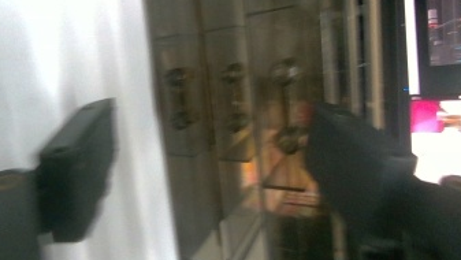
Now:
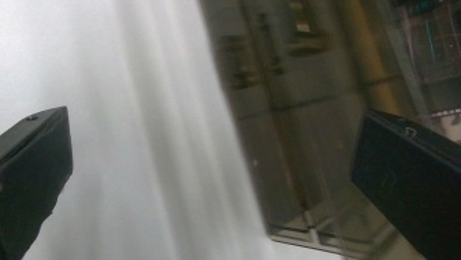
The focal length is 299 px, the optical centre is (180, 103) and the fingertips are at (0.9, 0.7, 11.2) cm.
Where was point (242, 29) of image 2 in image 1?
[195, 66]
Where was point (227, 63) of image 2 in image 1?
[172, 99]
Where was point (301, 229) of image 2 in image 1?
out of view
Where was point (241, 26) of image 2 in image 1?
[194, 62]
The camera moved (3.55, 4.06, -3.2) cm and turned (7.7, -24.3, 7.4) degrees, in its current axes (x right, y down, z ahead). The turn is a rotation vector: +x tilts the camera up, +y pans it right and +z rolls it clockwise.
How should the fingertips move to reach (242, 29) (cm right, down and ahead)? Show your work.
Match in image 1: (195, 66)
Lens distortion: small
With the camera's turn undone = (195, 66) rotated by (-7.7, 24.3, -7.4) degrees = (329, 94)
Disparity in x = 329 - 242 = 87 px
Pixels from centre = 329 - 180 = 149 px
Depth = (focal length · move right - pixels from centre · move ahead) / disparity = (299 · 3.55 - 149 · (-3.2)) / 87 = (1061.45 - (-476.8)) / 87 = 1538.25 / 87 = 17.7 cm
Right of the camera = (x - centre x) · depth / focal length = (242 - 180) · 17.7 / 299 = 3.7 cm
Down from the camera = (y - centre y) · depth / focal length = (29 - 103) · 17.7 / 299 = -4.4 cm
Offset = (right, down, depth) - fingertips = (3.7, -4.4, 17.7) - (0.9, 0.7, 11.2) = (2.8, -5.1, 6.5) cm
Between the fingers? no
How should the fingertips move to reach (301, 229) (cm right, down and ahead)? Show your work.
Match in image 1: out of view, so can't triangulate
Depth ≈ 17.3 cm
Right of the camera = (x - centre x) · depth / focal length = (301 - 180) · 17.3 / 299 = 7.0 cm
Down from the camera = (y - centre y) · depth / focal length = (229 - 103) · 17.3 / 299 = 7.3 cm
Offset = (right, down, depth) - fingertips = (7.0, 7.3, 17.3) - (0.9, 0.7, 11.2) = (6.1, 6.6, 6.1) cm
Between the fingers? no
